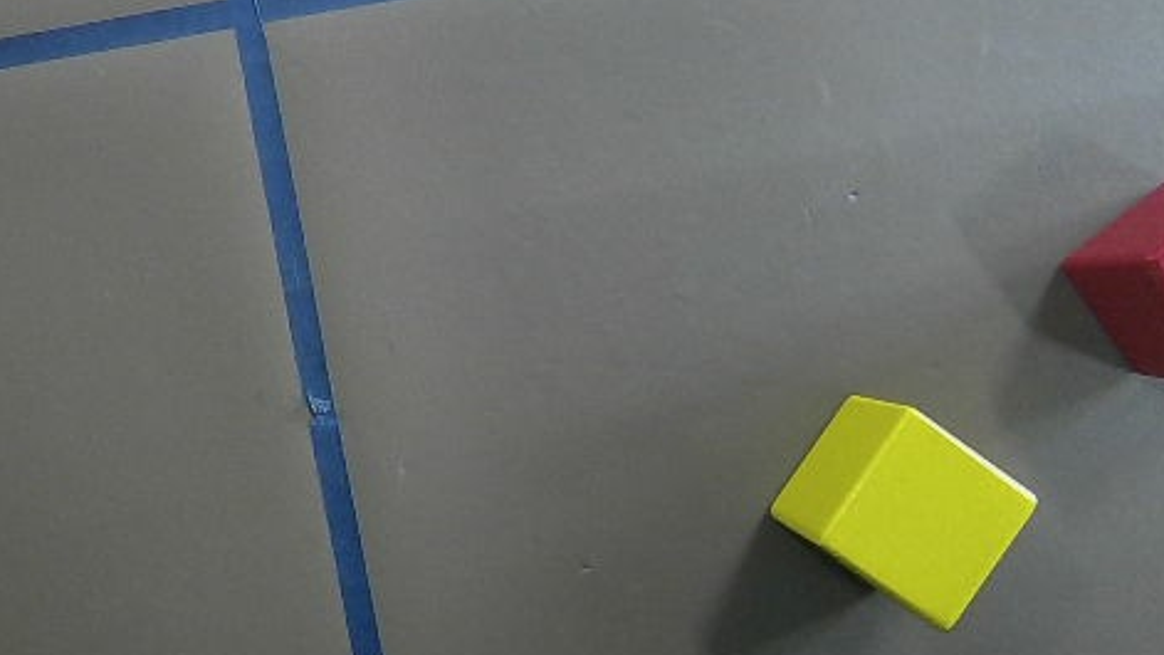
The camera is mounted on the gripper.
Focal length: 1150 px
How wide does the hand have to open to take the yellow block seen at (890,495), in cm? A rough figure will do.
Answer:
about 6 centimeters
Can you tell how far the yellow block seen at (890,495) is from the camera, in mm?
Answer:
about 340 millimeters
